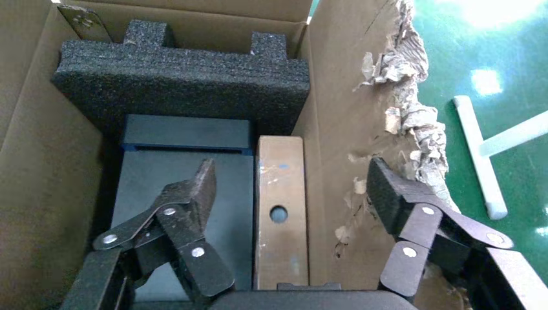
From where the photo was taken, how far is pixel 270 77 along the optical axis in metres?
0.31

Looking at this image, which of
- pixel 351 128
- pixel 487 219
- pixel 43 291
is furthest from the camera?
pixel 487 219

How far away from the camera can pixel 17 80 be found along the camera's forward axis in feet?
0.81

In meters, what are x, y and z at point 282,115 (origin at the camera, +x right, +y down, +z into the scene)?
(0.008, -0.054, 0.353)

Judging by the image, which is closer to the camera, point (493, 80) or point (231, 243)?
point (231, 243)

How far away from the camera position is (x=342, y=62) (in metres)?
0.23

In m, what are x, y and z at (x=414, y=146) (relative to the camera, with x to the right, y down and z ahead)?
(0.070, -0.006, 0.143)

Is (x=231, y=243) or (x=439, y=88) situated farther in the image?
(x=439, y=88)

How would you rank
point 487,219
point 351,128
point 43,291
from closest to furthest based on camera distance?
point 351,128 < point 43,291 < point 487,219

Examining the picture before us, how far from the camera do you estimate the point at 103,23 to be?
1.050ft

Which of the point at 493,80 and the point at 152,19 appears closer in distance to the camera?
the point at 152,19

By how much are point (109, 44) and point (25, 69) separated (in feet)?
0.25

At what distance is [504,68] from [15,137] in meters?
2.00

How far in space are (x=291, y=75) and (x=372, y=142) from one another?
16.2 cm

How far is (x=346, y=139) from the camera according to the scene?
8.49 inches

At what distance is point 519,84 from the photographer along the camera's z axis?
4.913ft

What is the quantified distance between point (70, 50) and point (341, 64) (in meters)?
0.27

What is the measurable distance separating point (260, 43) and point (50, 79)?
22.3 cm

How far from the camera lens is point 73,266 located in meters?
0.34

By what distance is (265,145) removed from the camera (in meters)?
0.31

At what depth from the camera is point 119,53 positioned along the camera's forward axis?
0.29 m

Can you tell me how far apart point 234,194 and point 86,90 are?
200mm

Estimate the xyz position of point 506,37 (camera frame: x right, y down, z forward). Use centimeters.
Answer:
(131.3, -68.9, 158.7)
